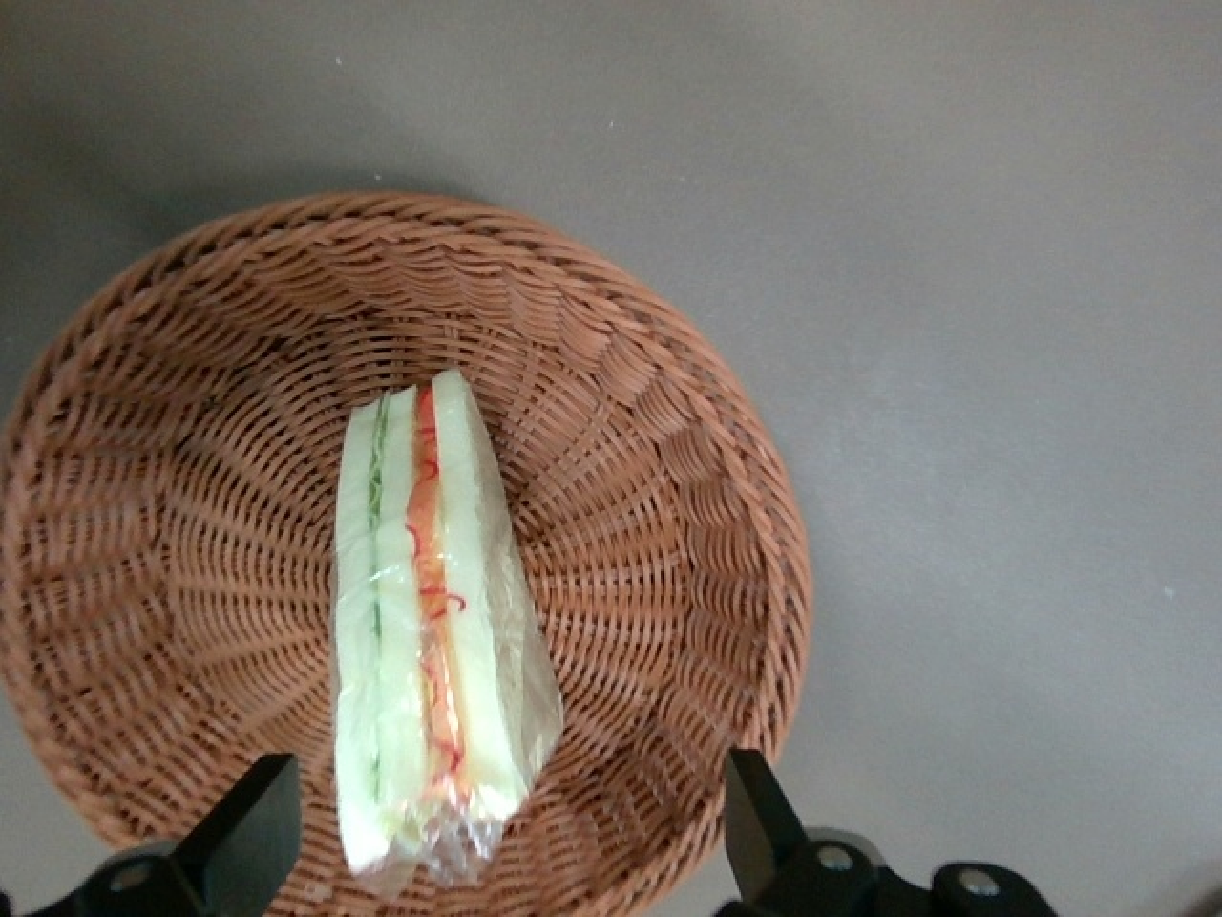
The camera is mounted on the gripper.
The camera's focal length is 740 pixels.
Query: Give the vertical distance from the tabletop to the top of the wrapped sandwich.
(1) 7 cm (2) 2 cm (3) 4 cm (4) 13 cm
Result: 4
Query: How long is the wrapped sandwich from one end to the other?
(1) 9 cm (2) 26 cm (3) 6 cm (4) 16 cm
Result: 4
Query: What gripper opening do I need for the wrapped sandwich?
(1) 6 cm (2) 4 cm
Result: 1
